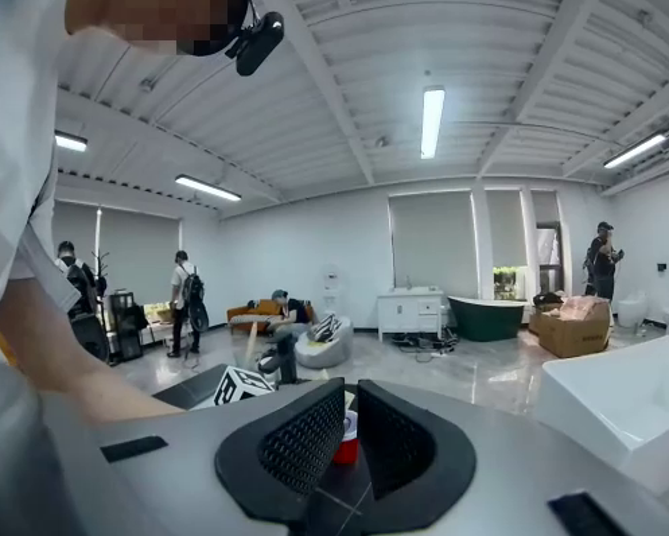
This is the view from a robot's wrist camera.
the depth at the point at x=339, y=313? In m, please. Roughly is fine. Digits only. 3.7
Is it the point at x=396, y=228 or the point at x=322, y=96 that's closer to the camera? point at x=322, y=96
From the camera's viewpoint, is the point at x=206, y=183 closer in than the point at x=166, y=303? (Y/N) Y
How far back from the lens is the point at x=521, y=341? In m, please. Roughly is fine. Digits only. 2.2
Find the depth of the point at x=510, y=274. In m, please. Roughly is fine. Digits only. 3.0
